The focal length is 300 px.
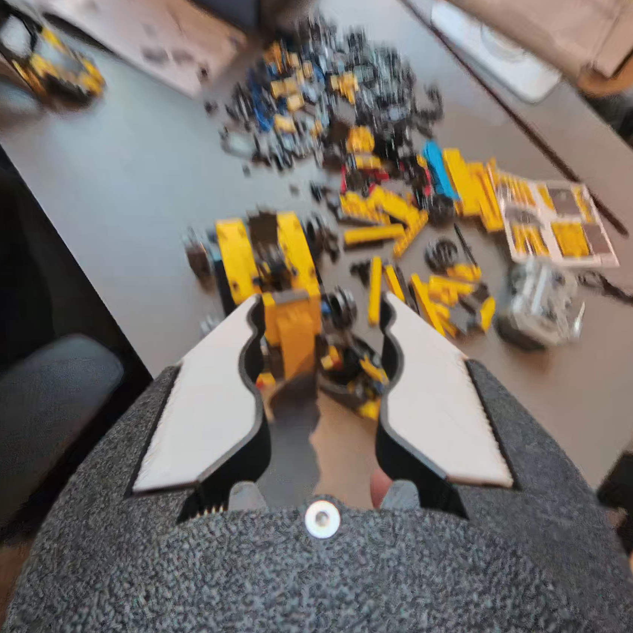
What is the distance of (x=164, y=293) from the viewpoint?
0.889ft

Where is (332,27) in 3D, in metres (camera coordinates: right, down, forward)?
(0.023, -0.397, 0.430)

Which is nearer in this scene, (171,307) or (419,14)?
(171,307)

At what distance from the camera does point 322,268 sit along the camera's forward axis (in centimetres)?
31.0

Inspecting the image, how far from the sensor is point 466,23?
20.03 inches

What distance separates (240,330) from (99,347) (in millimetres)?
252

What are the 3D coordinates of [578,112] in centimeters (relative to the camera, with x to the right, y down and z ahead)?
(43.0, -33.2, 49.5)

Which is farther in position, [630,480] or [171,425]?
[630,480]

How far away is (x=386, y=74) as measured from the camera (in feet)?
1.354

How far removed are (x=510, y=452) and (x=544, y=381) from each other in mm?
322

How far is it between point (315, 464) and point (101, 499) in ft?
0.695

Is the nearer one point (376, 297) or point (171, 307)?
point (171, 307)

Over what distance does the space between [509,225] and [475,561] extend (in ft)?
1.318

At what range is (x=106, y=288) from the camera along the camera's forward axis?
26.3 centimetres

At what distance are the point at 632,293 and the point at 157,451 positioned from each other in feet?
1.784

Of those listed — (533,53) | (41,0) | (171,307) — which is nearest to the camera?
(171,307)

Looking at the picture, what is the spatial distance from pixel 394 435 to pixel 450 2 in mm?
575

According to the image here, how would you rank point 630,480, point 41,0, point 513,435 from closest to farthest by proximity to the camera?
point 513,435 < point 630,480 < point 41,0

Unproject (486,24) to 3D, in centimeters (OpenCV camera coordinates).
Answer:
(22.5, -38.4, 40.6)

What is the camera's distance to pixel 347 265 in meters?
0.316

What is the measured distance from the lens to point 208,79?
1.195 feet

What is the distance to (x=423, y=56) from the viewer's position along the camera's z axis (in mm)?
462

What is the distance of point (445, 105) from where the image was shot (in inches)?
17.10
